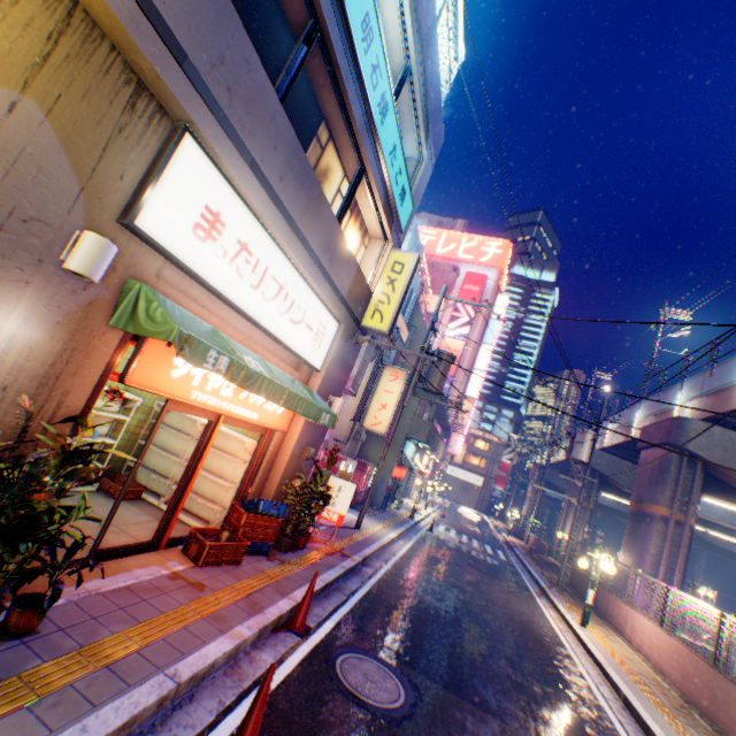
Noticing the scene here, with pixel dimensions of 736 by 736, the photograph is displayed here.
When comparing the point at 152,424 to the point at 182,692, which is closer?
the point at 182,692

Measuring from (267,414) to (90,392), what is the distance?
363 centimetres

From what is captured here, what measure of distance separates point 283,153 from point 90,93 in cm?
257

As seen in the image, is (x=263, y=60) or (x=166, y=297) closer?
(x=166, y=297)

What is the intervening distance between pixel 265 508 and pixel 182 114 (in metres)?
6.32

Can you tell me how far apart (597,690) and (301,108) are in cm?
1313

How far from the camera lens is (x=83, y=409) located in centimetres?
426

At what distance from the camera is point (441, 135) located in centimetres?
1159

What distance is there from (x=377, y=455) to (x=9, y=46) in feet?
65.2

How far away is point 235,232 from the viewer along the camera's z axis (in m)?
5.25

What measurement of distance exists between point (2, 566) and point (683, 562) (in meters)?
22.7

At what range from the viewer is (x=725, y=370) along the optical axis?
1566 cm

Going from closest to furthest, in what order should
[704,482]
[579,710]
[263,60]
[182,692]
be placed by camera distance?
[182,692]
[263,60]
[579,710]
[704,482]

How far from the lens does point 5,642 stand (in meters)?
3.31

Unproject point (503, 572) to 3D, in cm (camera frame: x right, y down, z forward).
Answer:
(622, 940, 1695)

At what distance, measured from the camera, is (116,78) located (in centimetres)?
356

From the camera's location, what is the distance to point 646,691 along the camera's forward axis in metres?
8.34

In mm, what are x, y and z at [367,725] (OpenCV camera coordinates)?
(-7, 4203, 4332)

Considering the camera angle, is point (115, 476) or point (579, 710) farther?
point (115, 476)

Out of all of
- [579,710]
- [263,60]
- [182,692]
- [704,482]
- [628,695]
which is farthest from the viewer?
[704,482]

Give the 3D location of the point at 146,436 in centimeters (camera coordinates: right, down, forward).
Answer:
(-531, 164, 882)

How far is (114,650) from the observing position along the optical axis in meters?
3.68

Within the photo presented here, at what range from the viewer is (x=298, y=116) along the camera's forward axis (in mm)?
6531
